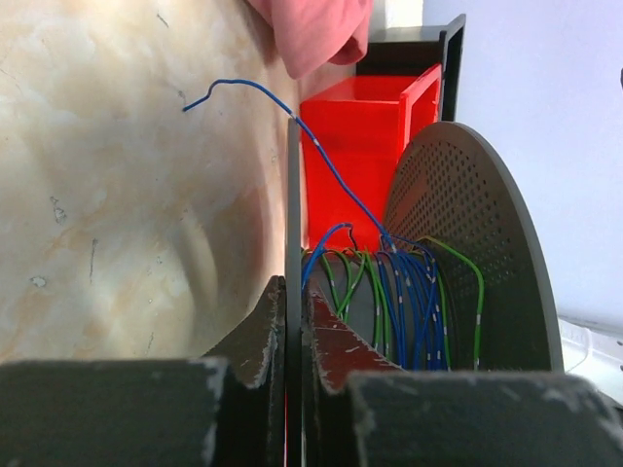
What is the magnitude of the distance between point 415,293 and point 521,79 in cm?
63.9

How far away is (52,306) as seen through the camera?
0.149m

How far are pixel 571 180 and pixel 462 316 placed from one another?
702mm

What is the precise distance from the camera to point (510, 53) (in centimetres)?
65.4

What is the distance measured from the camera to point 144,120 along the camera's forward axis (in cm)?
17.4

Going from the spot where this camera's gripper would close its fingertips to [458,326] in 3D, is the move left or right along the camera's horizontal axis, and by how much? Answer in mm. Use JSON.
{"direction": "right", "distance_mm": 58}

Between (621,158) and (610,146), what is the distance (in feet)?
0.086

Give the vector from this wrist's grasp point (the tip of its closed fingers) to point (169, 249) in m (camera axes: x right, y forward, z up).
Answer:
(-0.063, 0.053, 0.012)

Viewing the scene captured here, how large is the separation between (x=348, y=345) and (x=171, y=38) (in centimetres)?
15.9

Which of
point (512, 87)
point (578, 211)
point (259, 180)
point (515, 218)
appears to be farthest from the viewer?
point (578, 211)

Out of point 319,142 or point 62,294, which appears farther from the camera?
point 319,142

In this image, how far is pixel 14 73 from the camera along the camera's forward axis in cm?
12.4

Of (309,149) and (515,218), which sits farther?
(309,149)

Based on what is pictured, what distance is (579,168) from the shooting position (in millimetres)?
706

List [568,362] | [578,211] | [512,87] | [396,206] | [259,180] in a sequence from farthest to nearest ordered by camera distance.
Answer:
1. [578,211]
2. [512,87]
3. [568,362]
4. [259,180]
5. [396,206]

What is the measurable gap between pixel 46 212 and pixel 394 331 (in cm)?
13.1

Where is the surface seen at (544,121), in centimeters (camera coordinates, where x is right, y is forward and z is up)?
(37.5, 68.7, 18.1)

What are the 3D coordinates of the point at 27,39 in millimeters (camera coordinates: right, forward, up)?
(-89, 126, 61)

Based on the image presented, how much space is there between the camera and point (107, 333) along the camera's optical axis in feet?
0.573

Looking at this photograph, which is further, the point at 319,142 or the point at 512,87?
the point at 512,87

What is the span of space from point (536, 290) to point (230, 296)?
184 mm

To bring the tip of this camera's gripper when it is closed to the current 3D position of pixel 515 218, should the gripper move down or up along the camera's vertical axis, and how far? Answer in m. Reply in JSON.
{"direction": "up", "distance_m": 0.024}

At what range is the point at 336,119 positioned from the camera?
0.293 meters

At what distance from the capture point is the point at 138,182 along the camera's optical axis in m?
0.177

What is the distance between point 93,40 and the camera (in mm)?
147

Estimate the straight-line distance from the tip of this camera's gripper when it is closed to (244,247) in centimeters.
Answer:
12.1

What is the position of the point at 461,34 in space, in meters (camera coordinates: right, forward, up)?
(0.152, 0.430, 0.202)
